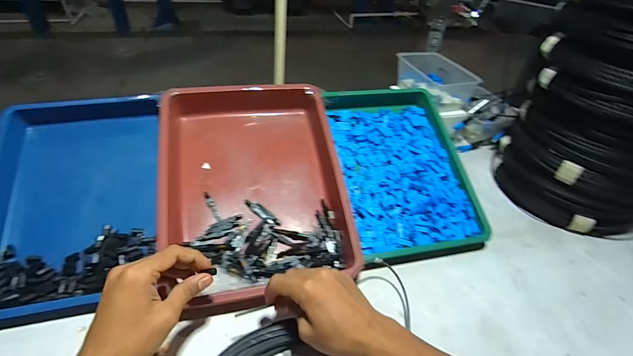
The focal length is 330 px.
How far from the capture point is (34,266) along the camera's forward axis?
43.2 centimetres

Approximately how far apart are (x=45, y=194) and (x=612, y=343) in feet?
2.62

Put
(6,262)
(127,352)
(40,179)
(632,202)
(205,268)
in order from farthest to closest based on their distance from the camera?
(632,202)
(40,179)
(6,262)
(205,268)
(127,352)

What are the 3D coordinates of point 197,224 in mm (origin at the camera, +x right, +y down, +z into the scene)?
(-176, 69, 482)

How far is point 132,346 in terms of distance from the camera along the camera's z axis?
28.2 centimetres

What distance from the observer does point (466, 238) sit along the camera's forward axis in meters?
0.52

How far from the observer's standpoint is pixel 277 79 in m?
0.73

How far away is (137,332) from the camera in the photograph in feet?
0.94

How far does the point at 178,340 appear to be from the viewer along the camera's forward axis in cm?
39.7

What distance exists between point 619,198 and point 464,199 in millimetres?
259

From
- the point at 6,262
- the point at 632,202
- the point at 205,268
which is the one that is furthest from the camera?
the point at 632,202

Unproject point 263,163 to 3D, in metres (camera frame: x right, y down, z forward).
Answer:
(-0.092, -0.026, 0.569)

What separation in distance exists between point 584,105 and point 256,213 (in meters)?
0.52

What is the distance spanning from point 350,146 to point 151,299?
400mm

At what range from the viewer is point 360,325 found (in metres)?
0.32

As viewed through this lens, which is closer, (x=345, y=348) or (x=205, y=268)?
(x=345, y=348)

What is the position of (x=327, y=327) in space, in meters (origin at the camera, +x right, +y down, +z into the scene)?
(0.011, 0.144, 0.315)

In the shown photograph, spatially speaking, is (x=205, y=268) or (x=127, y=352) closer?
(x=127, y=352)

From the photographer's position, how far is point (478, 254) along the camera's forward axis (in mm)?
528

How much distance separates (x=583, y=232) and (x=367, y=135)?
0.40m

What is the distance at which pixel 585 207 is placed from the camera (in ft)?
1.78

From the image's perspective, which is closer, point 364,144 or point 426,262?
point 426,262

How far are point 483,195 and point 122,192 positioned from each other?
65.0 centimetres
